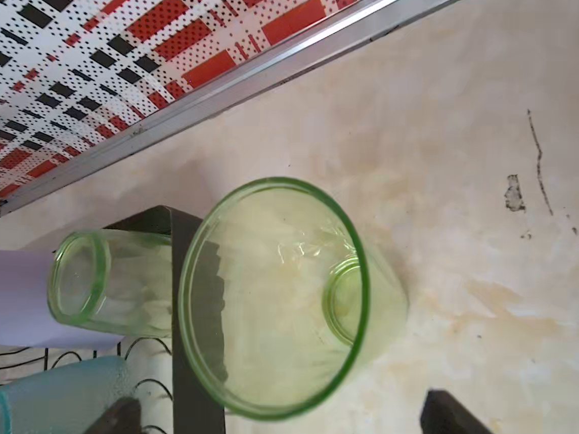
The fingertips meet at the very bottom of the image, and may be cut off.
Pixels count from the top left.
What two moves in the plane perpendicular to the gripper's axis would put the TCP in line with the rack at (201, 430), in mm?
left 57 mm / down 137 mm
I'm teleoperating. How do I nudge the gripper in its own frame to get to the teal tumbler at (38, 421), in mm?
left 177 mm / down 139 mm / forward 100 mm
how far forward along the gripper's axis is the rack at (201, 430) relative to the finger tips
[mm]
around 93 mm
